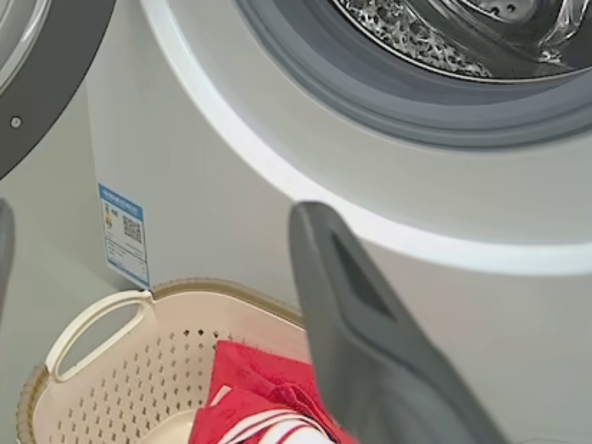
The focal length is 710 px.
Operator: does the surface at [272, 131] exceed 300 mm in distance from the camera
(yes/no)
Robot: yes
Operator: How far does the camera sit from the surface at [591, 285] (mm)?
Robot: It's about 462 mm away.
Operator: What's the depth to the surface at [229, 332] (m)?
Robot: That's 0.603 m.
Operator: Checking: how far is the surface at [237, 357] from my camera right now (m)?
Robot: It's about 0.590 m away.
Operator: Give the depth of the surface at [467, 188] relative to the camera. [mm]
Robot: Its depth is about 496 mm.
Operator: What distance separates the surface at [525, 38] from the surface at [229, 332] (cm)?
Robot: Roughly 45.9 cm.
